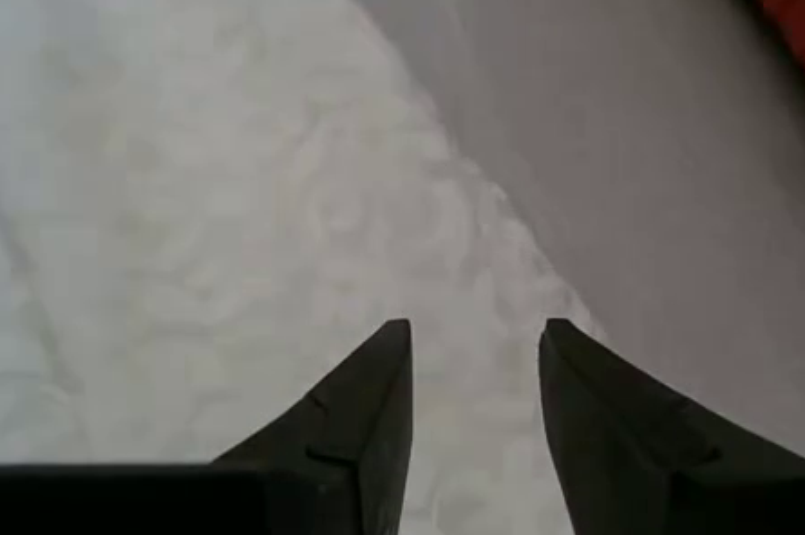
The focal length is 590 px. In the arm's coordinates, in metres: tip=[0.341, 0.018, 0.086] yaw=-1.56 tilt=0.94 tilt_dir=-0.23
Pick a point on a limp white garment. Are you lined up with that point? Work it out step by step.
Limp white garment: pixel (160, 190)
Spot straight below the gripper: (367, 442)
Error right in the picture ≈ -0.074 m
Error up in the picture ≈ 0.073 m
Picture right, in the arm's axes = (cos(yaw), sin(yaw)) = (cos(-1.56), sin(-1.56)) = (0.011, -1.000)
Picture up, in the arm's axes = (-sin(yaw), cos(yaw)) = (1.000, 0.011)
Move = error right × picture right + error up × picture up = -0.074 × (0.011, -1.000) + 0.073 × (1.000, 0.011) = (0.072, 0.075) m
Goal = tip + move = (0.341, 0.018) + (0.072, 0.075) = (0.413, 0.093) m
Length of the move = √(0.072² + 0.075²) = 0.104 m
Lined up (within 0.02 m)? 0.104 ≥ 0.02, so no
